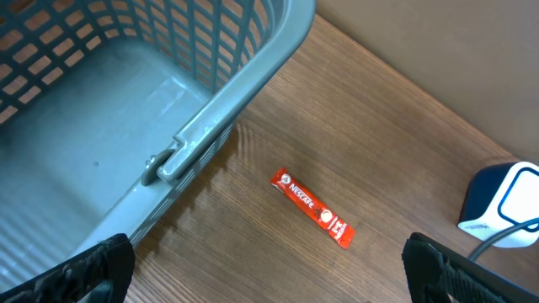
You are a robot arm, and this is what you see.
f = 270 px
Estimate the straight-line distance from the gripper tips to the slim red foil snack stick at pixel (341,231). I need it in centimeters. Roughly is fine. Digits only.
35
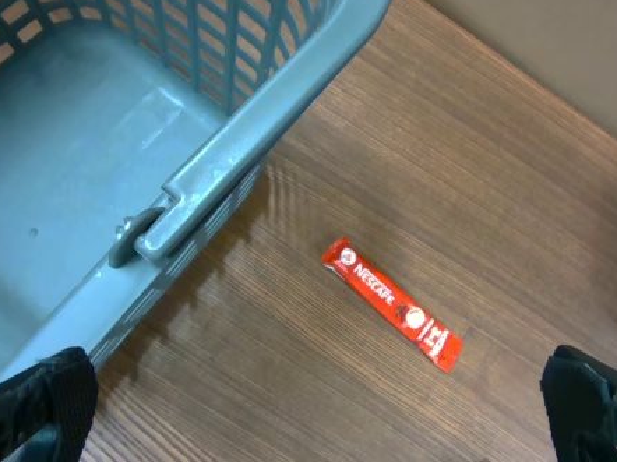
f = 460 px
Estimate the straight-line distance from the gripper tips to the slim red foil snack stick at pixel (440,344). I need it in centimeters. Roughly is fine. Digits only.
36
